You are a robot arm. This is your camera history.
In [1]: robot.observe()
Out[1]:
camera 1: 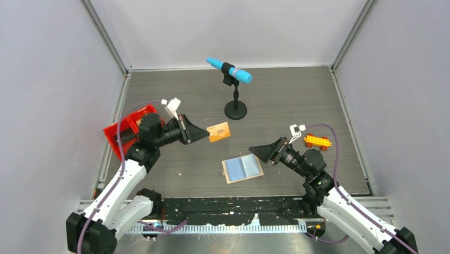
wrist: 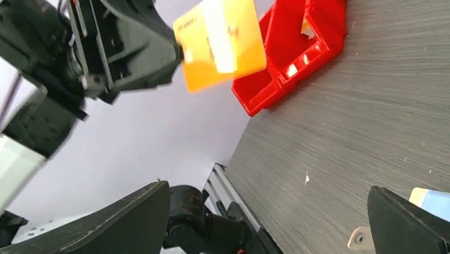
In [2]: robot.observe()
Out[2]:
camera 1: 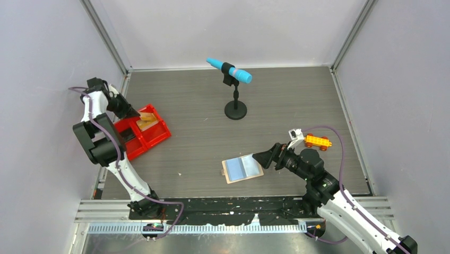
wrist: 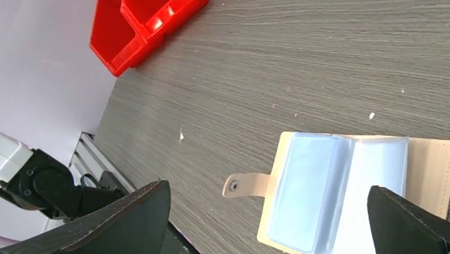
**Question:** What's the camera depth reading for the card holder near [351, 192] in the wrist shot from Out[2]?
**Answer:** 255 mm

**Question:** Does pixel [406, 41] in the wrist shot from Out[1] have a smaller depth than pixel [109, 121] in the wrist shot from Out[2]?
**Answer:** Yes

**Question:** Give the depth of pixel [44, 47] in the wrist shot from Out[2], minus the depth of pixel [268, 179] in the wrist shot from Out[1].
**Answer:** 144 mm

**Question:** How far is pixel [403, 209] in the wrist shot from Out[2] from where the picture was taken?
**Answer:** 104 mm

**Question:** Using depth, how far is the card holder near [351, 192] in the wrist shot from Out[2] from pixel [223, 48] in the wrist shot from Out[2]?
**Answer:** 276 mm

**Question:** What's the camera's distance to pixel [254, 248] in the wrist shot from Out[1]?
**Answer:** 519 mm

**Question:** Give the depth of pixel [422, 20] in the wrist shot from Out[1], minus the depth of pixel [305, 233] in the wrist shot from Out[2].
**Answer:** 122 mm

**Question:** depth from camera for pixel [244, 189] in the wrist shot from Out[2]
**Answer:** 321 mm

